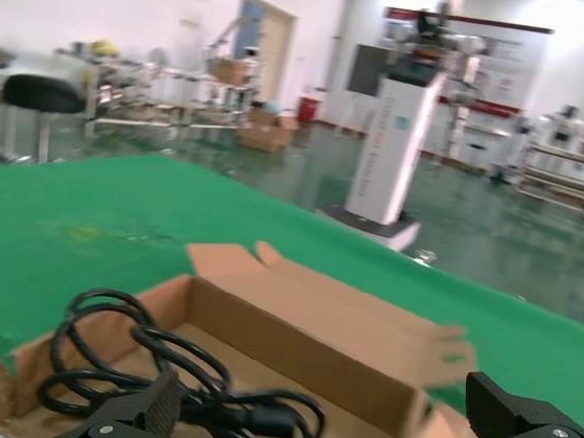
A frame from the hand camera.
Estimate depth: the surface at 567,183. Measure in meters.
about 5.297 meters
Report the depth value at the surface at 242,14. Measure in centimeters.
about 553.0 centimeters
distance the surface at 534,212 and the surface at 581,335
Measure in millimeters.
about 4941 millimeters
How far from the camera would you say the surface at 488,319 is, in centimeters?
about 57.4 centimeters
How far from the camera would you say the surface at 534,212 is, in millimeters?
about 4851 millimeters
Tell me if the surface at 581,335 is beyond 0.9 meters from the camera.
no
